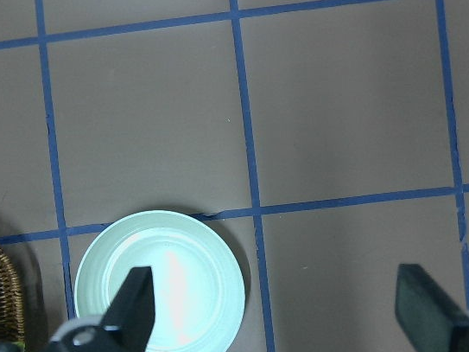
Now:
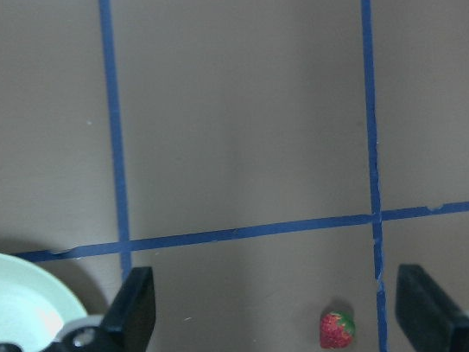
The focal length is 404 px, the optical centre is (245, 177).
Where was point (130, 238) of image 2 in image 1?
[261, 205]
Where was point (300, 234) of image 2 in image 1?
[393, 203]
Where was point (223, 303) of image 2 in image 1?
[332, 257]
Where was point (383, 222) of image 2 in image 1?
[464, 193]
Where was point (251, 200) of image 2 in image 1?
[353, 175]
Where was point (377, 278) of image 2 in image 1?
[461, 239]
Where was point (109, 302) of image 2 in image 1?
[246, 252]
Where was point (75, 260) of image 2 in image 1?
[221, 221]
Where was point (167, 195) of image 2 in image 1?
[287, 173]
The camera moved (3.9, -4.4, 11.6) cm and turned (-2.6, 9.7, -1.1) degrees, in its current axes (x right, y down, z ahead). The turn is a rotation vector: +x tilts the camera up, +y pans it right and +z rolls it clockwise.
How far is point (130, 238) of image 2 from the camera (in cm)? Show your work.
Match in image 1: (261, 205)
Lens distortion: small
Without the rotation = (261, 205) rotated by (2.6, -9.7, 1.1) degrees = (192, 186)
Shift in x = 192 − 130 = 62 px
Pixels from centre = 192 − 245 = -53 px
Depth = (focal length × move right − pixels from centre × move ahead) / shift = (404 × 3.9 − (-53) × 11.6) / 62 = (1575.6 − (-614.8)) / 62 = 2190.4 / 62 = 35.3 cm
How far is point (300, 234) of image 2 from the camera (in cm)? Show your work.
Match in image 1: (393, 203)
Lens distortion: small
Without the rotation = (393, 203) rotated by (2.6, -9.7, 1.1) degrees = (319, 186)
Shift in y = 186 − 234 = -48 px
Pixels from centre = 186 − 177 = 9 px
Depth = (focal length × move down − pixels from centre × move ahead) / shift = (404 × (-4.4) − 9 × 11.6) / (-48) = (-1777.6 − 104.4) / (-48) = -1882 / (-48) = 39.2 cm
